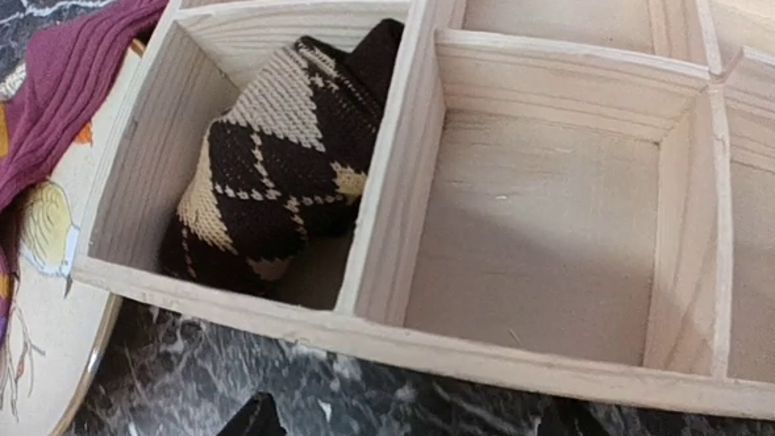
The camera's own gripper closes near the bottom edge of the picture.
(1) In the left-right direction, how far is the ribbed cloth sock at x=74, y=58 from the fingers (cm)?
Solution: 15.4 centimetres to the left.
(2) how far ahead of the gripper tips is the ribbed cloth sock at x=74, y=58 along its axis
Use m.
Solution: About 0.126 metres.
